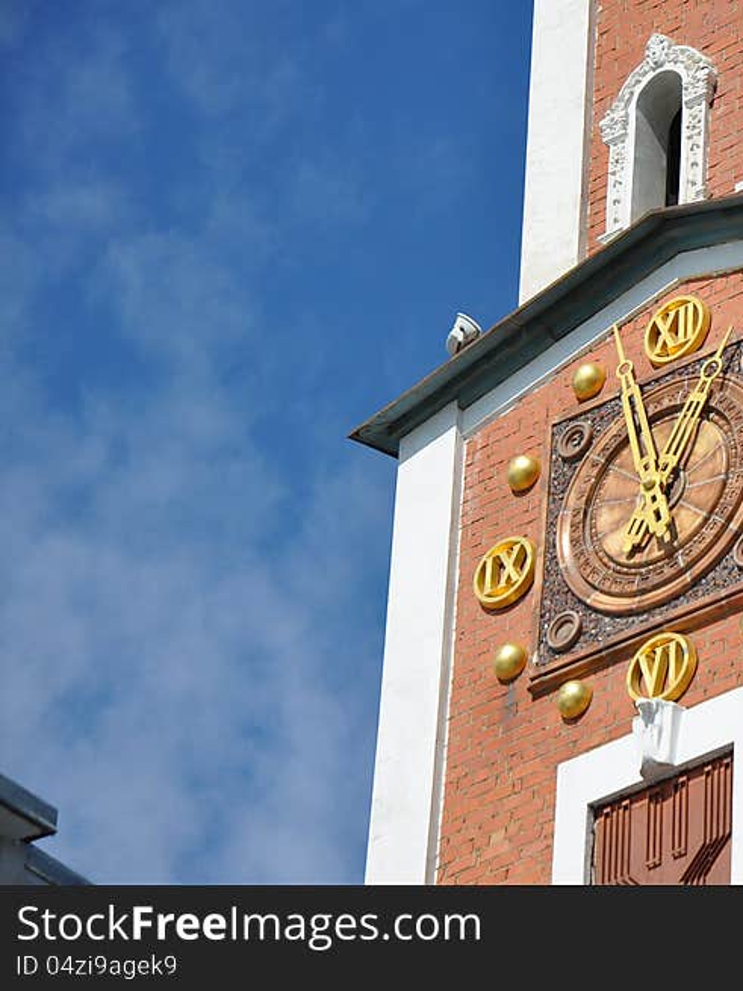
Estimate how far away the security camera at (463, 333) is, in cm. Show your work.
Edges: (446, 350), (479, 323)
True size ≈ 30.2 cm
Size in pixels = √((479 − 446)² + (350 − 323)²) = 43 px
Focal length ≈ 6290 px
Distance = focal length × true size ÷ size in pixels = 6290 × 30.2 ÷ 43 = 4417.6 cm
